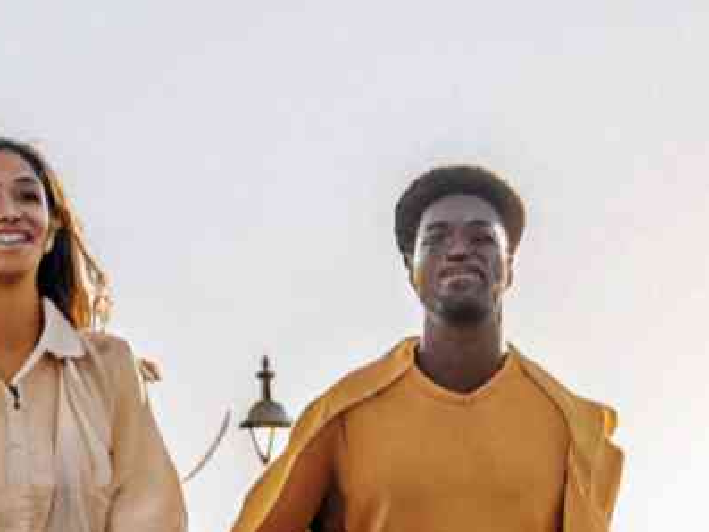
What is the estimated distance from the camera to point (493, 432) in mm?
11594

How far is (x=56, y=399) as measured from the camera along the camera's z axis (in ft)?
33.8

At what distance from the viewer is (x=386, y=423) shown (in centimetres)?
1165

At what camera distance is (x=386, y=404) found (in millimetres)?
11717

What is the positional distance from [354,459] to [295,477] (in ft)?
0.65

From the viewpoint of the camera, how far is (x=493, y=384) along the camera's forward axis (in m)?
11.7

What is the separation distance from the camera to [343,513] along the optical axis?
11715mm

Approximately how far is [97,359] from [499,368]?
1.77 m

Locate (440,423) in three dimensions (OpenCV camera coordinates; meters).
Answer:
(0.24, 0.45, 11.61)

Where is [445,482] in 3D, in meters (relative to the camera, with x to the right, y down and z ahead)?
(0.26, 0.62, 11.50)

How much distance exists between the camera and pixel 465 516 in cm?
1145

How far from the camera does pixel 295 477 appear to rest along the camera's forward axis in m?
11.8

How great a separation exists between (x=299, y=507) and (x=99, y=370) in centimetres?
156

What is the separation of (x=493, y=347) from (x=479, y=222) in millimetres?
370

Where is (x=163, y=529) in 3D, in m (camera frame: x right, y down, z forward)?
(-0.48, 0.66, 10.09)

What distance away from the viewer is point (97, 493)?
10114 mm

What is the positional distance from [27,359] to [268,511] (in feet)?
5.41

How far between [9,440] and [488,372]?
2094mm
